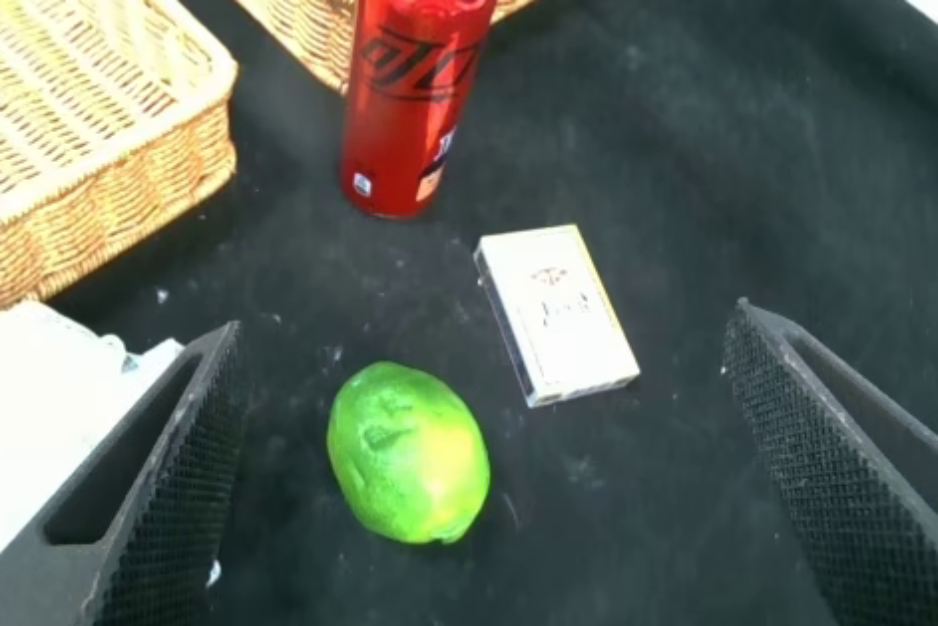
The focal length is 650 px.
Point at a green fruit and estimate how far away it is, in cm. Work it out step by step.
Pixel: (405, 439)
Edges: (329, 429), (489, 482)
Size in pixels = sqrt((489 - 329)^2 + (482 - 429)^2) = 169 px
Actual size ≈ 7.1 cm
Distance from the camera = focal length * actual size / size in pixels = 650 * 7.1 / 169 = 27.3 cm
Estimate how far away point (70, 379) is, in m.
0.208
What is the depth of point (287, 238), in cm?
34.9
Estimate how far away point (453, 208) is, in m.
0.384
